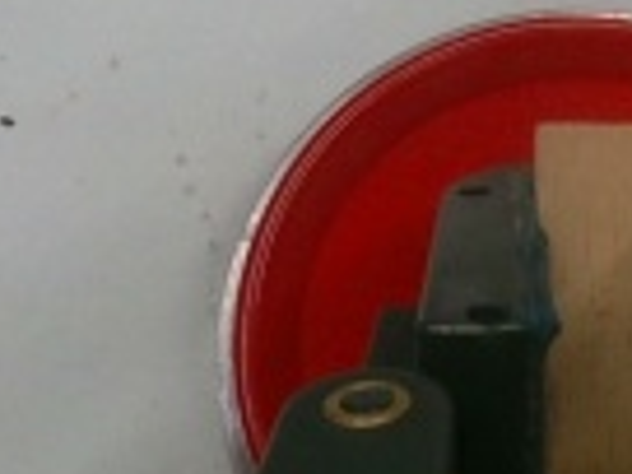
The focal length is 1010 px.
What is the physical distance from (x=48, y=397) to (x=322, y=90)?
5.2cm

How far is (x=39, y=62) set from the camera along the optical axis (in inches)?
5.95

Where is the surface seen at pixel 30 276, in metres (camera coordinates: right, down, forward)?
(-0.035, 0.005, 0.141)

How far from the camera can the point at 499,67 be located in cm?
12.2

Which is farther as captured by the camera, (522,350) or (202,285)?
(202,285)

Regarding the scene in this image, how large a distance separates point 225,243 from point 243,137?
1.5cm

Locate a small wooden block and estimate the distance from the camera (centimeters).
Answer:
(620,309), 9.6 centimeters

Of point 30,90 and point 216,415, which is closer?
point 216,415

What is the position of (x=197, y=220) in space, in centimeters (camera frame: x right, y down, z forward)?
(-1.4, -0.2, 13.8)

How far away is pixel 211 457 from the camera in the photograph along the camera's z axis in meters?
0.128

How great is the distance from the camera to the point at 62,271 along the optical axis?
140 mm

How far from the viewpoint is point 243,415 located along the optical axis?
114 mm

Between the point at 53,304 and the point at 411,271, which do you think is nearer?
the point at 411,271

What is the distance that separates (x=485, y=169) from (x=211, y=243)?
3.8 cm

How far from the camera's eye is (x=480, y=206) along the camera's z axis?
0.100m

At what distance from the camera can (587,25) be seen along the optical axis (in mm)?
119

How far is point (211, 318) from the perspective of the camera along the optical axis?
0.438 ft

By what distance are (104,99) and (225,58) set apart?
17mm
